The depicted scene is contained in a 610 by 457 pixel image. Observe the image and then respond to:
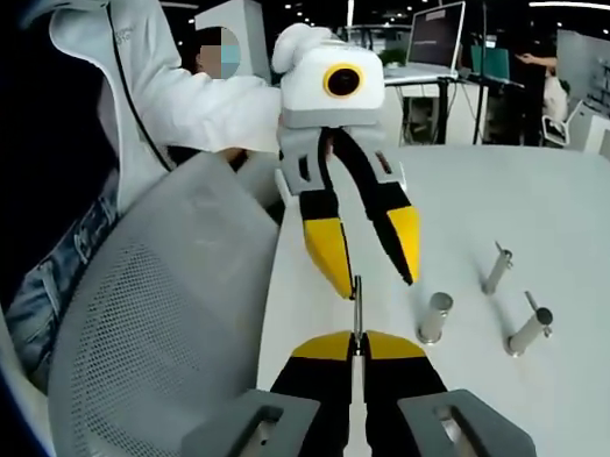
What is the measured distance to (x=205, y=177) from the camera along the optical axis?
11.71 inches

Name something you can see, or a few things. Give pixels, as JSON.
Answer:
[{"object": "thin cotter pin", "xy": [356, 306]}, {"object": "grey mesh chair", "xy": [157, 322]}]

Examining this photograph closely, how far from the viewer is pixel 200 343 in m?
0.225

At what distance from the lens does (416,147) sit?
1.754 feet

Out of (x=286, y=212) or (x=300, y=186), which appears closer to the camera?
(x=300, y=186)

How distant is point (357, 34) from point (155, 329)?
530.9cm

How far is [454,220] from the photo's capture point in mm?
319

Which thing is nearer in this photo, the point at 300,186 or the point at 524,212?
the point at 300,186

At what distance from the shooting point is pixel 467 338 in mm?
187

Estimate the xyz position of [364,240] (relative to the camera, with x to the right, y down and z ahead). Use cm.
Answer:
(8.1, 1.6, 32.8)

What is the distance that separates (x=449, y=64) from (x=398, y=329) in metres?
0.673

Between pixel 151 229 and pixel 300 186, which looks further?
pixel 151 229

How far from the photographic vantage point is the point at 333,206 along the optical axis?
0.472ft

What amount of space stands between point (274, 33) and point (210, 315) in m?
5.643

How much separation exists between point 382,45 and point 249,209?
16.619ft

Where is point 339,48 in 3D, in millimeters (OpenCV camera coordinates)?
(17, -115, 126)

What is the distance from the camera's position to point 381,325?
0.228 metres

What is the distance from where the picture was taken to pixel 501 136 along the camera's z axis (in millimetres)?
1855
